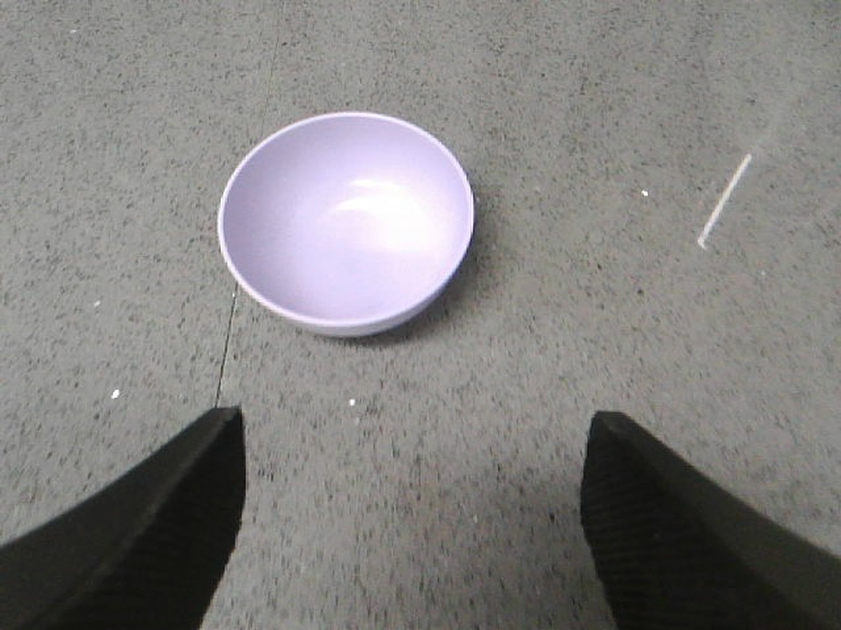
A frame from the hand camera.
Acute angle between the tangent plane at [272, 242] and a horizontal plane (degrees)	50°
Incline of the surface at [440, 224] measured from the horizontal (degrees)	60°
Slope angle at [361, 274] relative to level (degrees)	2°
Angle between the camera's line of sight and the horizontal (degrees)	63°
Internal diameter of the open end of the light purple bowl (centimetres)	13 cm
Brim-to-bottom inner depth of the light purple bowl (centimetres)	5 cm
